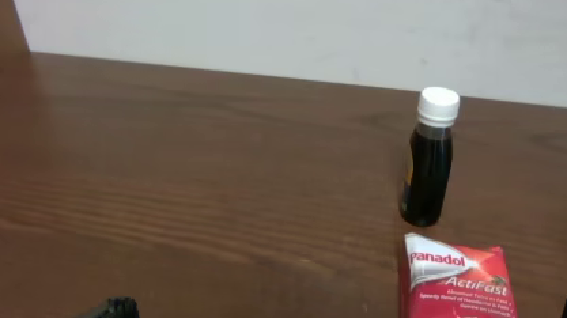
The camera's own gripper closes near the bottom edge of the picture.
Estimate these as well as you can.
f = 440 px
- Report fingertip-to-white cap range. Measure in inches.
- Around 9.8 inches.
